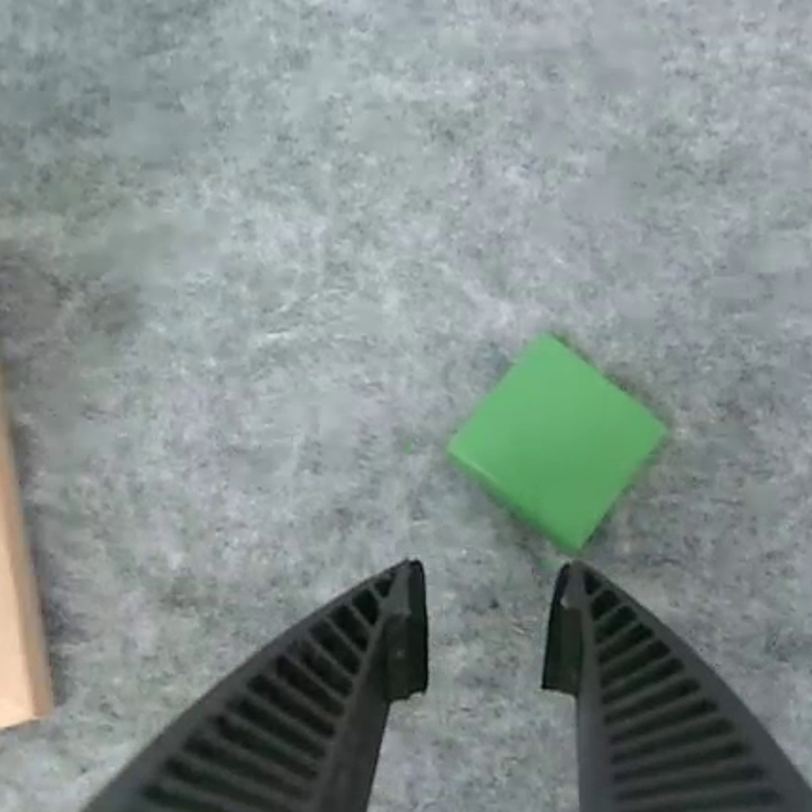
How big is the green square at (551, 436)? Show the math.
Physical size ≈ 3.6 cm
Opposite edges: (491, 390), (622, 492)
Size in the image = sqrt((622 - 491)^2 + (492 - 390)^2) = 166 px
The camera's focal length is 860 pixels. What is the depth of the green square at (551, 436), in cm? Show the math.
Depth = focal length * physical size / size in the image = 860 * 3.6 / 166 = 18.7 cm
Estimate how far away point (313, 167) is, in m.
0.21
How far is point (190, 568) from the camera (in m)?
0.19
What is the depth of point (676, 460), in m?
0.20
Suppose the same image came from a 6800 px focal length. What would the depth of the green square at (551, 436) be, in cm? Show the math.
Depth = focal length * physical size / size in the image = 6800 * 3.6 / 166 = 147.5 cm
